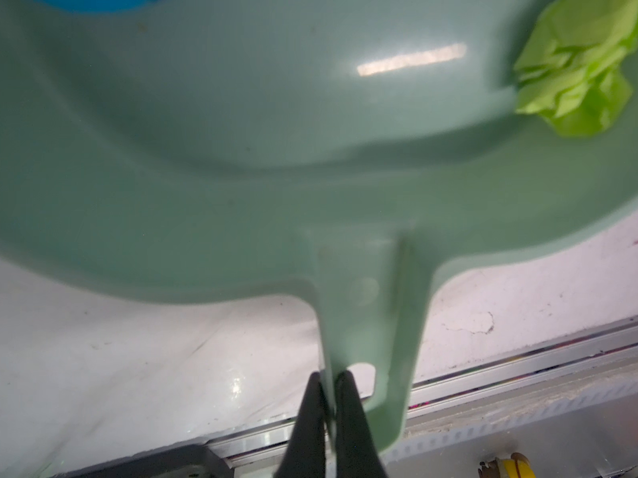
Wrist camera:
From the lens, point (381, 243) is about 6.9 cm away.
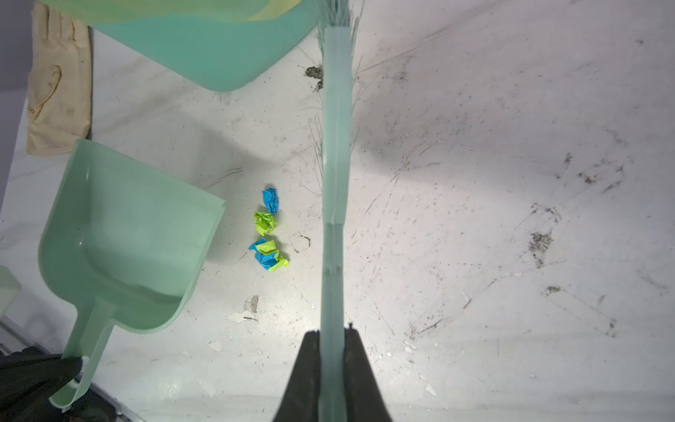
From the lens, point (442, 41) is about 23.7 cm away.
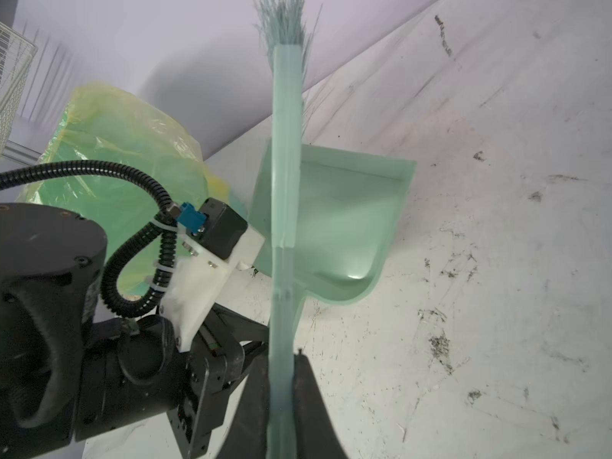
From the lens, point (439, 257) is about 25.8 cm away.
